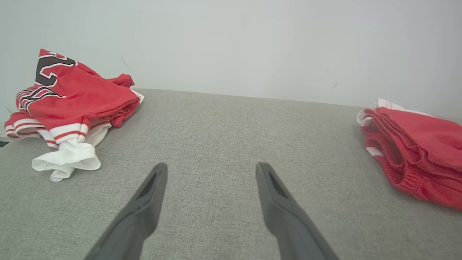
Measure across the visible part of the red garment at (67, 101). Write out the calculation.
True span ≈ 15.2 cm
Opposite edges: (25, 89), (125, 119)
Apparent span = √((125 - 25)² + (119 - 89)²) = 104 px
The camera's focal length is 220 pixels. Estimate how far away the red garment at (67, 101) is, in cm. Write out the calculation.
Depth = focal length × true span / apparent span = 220 × 15.2 / 104 = 32.2 cm
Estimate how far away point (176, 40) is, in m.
0.561
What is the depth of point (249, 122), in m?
0.334
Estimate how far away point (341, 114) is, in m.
0.384
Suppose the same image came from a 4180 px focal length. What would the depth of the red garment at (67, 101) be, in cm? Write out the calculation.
Depth = focal length × true span / apparent span = 4180 × 15.2 / 104 = 610.9 cm
